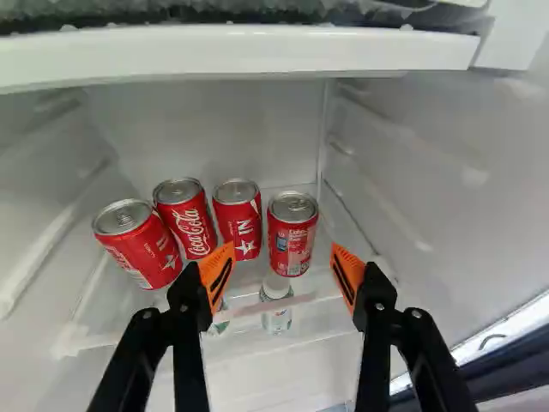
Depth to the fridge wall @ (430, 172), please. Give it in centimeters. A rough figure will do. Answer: 20 centimeters
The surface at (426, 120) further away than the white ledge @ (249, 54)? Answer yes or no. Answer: yes
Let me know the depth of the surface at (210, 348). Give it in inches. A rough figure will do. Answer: 14 inches
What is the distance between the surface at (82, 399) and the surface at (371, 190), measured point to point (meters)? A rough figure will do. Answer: 0.44 meters
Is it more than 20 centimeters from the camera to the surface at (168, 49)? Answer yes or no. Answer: no
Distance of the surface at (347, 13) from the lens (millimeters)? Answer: 95 millimeters
